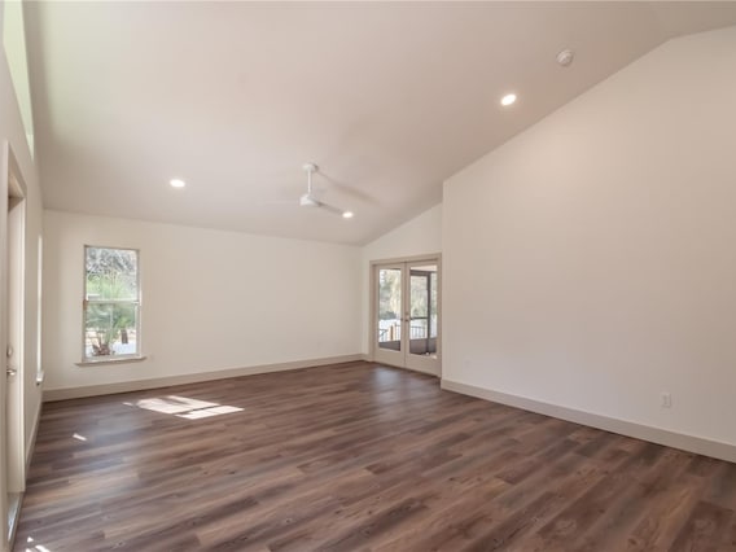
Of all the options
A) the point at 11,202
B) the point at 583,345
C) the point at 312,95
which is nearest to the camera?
the point at 11,202

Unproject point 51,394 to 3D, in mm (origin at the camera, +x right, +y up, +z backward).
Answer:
(-4106, -1539, -5087)

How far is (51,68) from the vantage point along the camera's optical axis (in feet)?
9.49

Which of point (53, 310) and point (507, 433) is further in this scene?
point (53, 310)

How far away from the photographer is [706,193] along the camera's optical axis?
3.40 m

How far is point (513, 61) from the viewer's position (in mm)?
3489

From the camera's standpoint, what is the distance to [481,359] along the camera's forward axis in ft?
17.1

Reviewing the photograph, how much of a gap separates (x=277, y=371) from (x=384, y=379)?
2.01 m

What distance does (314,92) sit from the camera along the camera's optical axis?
348 centimetres

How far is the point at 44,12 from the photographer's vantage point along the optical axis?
249 cm

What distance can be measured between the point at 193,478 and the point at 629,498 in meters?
3.22

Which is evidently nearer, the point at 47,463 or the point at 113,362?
the point at 47,463

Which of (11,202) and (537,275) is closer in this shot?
(11,202)

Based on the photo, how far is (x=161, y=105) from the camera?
3381 mm

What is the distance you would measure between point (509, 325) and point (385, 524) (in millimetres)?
3148

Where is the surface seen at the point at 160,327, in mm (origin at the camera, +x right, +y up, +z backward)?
(-3126, -770, -5853)

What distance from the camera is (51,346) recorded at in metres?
5.07

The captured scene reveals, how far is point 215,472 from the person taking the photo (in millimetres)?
3105

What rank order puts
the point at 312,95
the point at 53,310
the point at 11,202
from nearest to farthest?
the point at 11,202 < the point at 312,95 < the point at 53,310

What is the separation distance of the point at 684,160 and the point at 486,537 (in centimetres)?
374

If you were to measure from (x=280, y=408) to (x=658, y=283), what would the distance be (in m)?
4.39

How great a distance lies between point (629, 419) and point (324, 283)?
5.47 meters

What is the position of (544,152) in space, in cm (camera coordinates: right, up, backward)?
(215, 150, -455)
